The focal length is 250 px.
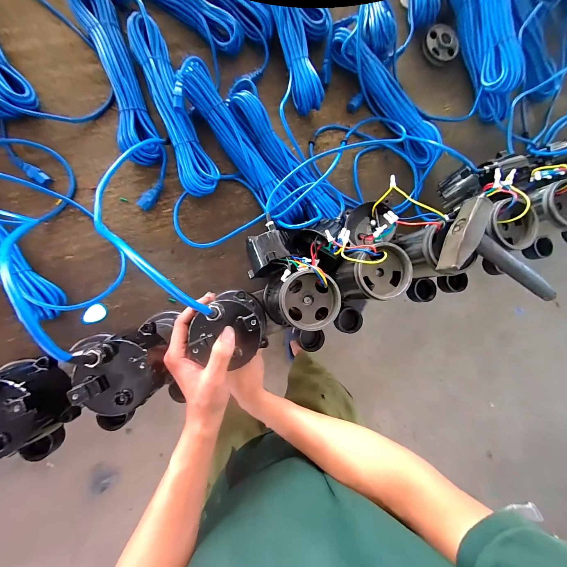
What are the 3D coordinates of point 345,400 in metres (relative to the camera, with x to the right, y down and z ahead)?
(0.146, 0.275, 0.599)

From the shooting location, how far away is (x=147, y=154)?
488mm

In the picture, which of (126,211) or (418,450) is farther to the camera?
(418,450)

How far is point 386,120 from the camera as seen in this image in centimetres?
58.9

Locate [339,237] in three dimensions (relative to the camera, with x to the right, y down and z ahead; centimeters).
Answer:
(9.4, -7.8, 42.7)

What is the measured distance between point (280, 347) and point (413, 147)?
95.2cm

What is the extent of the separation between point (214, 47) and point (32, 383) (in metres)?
0.660

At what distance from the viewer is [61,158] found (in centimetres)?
49.3

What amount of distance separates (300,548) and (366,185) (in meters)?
0.638

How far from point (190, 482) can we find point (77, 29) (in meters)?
0.841

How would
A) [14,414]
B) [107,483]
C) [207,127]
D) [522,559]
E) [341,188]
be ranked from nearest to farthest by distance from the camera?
[522,559]
[14,414]
[207,127]
[341,188]
[107,483]

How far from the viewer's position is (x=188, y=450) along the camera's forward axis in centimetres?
29.3

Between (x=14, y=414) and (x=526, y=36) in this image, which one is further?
(x=526, y=36)

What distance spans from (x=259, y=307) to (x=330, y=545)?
1.143ft

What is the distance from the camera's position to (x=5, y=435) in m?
0.270

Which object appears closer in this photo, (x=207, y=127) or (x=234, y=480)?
(x=234, y=480)

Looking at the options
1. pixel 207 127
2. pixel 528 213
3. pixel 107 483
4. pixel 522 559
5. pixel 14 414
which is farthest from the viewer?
pixel 107 483

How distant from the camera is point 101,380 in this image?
0.926ft

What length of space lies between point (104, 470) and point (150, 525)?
1.355 m

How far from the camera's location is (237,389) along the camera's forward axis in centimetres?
41.8

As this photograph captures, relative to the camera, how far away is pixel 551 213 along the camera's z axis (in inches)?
17.86

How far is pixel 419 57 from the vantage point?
63.9cm

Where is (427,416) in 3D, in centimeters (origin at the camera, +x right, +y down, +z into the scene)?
(86.4, 80.0, 152.2)
